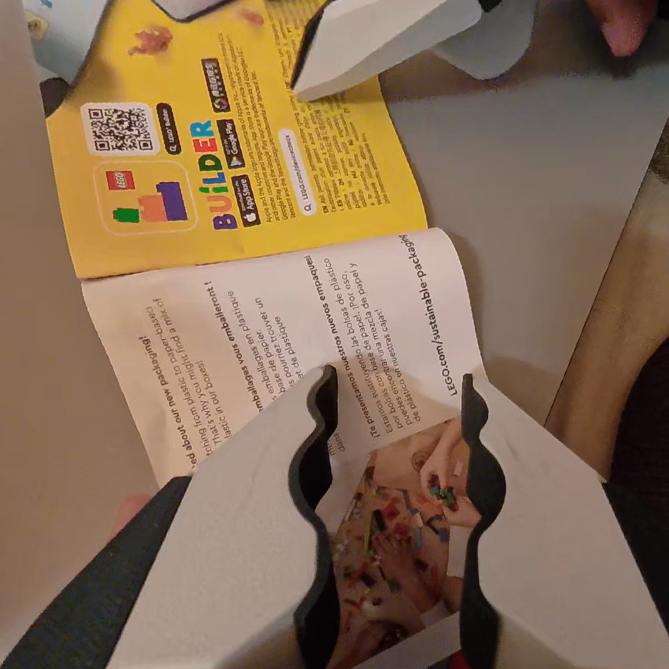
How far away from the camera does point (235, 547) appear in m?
0.078

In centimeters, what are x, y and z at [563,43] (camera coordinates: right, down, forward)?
(9.2, -11.1, 21.2)

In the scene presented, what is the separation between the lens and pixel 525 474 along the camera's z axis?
8.8 cm

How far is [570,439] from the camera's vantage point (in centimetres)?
20.6

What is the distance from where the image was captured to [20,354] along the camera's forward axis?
15.1 centimetres

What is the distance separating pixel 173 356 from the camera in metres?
0.154

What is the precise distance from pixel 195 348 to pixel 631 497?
12.0 cm

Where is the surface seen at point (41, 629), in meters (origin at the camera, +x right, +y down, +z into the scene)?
(-0.038, 0.040, 0.068)

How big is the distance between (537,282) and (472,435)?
7.6 centimetres

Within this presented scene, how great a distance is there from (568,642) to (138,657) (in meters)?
0.055

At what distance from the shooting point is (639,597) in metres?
0.061

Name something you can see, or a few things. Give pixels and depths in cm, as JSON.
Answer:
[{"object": "yellow page", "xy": [228, 95], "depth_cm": 18.7}, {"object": "white text page", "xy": [288, 338], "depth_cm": 15.9}]

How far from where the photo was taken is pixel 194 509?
8.7cm

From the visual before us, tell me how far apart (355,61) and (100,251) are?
9.1 cm

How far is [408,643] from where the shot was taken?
0.423ft
